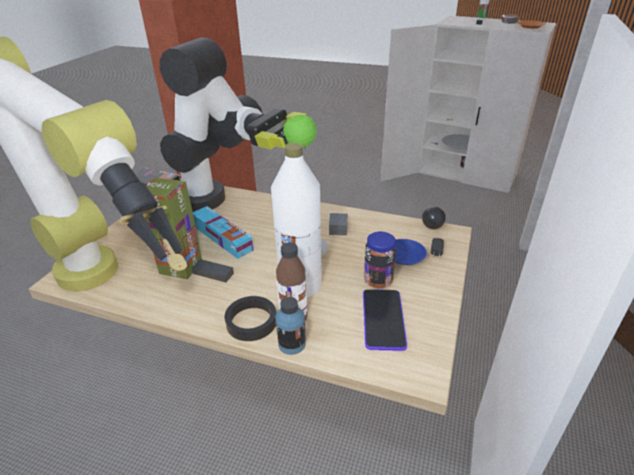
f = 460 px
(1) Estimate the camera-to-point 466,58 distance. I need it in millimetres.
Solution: 2563 millimetres
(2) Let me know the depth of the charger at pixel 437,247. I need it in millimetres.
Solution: 1018 millimetres
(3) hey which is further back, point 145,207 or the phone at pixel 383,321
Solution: the phone at pixel 383,321
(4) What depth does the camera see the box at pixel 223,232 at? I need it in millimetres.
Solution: 1044 millimetres
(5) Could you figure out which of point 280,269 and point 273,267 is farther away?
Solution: point 273,267
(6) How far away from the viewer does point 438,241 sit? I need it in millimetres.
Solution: 1038 millimetres
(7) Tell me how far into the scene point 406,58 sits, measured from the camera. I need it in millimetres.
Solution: 2516 millimetres
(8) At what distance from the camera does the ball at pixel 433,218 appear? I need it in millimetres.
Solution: 1076 millimetres
